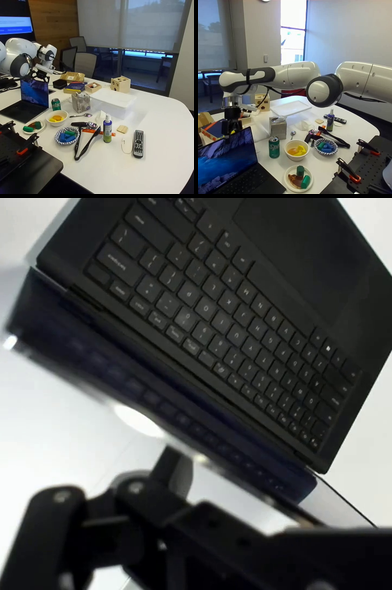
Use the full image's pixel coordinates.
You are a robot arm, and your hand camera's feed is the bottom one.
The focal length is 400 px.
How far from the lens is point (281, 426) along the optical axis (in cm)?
38.5

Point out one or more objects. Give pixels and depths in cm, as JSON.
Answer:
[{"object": "hinge", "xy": [189, 375], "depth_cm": 33.0}]

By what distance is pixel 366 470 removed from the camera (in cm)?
47.8

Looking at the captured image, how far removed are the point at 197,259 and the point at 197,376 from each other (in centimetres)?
9.3

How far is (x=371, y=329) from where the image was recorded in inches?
16.88

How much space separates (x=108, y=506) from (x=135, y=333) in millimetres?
204

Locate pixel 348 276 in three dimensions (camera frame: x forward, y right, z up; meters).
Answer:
(0.399, 0.156, 0.120)

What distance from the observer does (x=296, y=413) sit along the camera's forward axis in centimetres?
39.1

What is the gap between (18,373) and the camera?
0.284m

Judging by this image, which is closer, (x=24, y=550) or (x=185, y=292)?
(x=24, y=550)

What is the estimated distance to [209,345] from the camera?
0.333 m

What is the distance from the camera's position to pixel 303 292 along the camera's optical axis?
374 mm

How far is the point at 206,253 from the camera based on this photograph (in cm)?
32.0

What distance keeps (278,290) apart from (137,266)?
133 mm

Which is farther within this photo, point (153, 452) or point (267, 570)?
point (153, 452)

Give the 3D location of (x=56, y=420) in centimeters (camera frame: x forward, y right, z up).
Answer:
(30.0, -10.2, -1.9)

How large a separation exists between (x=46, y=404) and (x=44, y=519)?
0.686 feet

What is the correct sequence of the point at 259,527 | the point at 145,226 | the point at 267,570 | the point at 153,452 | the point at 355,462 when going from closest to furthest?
the point at 267,570 < the point at 145,226 < the point at 153,452 < the point at 259,527 < the point at 355,462
